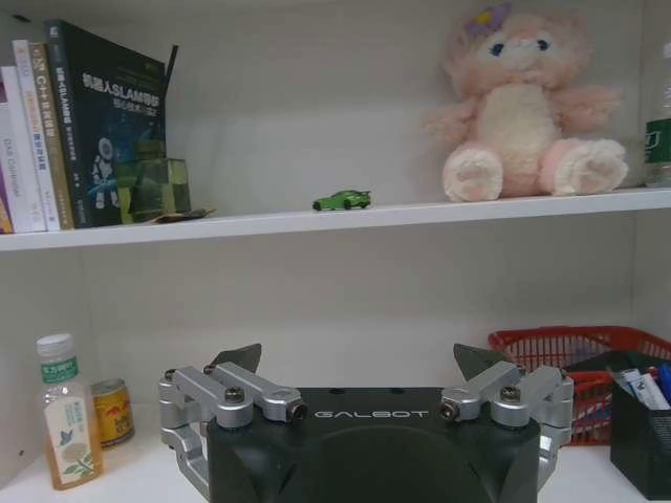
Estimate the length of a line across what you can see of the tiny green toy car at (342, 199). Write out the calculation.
Physical span: about 7.8 cm
Opposite edges: (313, 202), (371, 198)
Span in the image = sqrt((371 - 313)^2 + (202 - 198)^2) = 58 px
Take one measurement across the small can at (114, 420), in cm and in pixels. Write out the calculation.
Physical span: about 9.9 cm
Opposite edges: (108, 381), (119, 444)
Span in the image = sqrt((119 - 108)^2 + (444 - 381)^2) = 64 px
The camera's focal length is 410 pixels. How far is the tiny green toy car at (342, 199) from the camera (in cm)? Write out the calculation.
Distance = focal length * physical span / span in the image = 410 * 7.8 / 58 = 55.1 cm
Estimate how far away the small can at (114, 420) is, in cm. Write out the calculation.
Distance = focal length * physical span / span in the image = 410 * 9.9 / 64 = 63.4 cm
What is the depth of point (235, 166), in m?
0.703
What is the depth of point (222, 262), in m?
0.731
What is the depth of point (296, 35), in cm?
66.1
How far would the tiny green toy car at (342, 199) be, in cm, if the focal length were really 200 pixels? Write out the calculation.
Distance = focal length * physical span / span in the image = 200 * 7.8 / 58 = 26.9 cm
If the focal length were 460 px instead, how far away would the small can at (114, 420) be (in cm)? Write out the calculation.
Distance = focal length * physical span / span in the image = 460 * 9.9 / 64 = 71.2 cm
